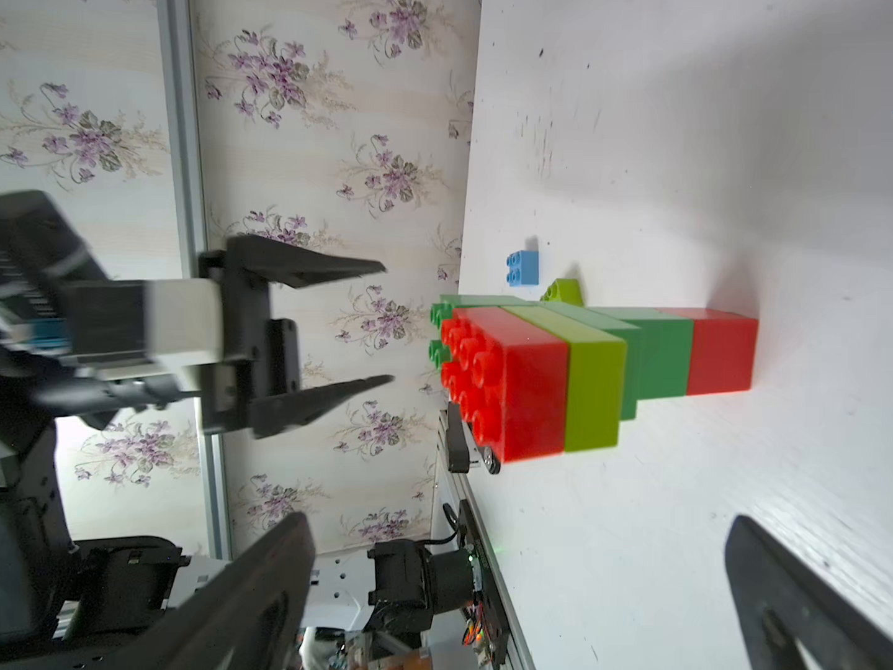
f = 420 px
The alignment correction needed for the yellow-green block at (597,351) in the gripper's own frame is 2.5 centimetres to the right and 2.0 centimetres up.
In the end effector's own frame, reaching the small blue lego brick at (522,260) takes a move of 1.0 centimetres to the right, 6.0 centimetres down and 31.6 centimetres forward.
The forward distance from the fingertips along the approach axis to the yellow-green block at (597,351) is 4.3 centimetres.
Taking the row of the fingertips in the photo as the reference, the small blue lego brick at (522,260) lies above it.
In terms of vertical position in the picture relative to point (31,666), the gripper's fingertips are further up.
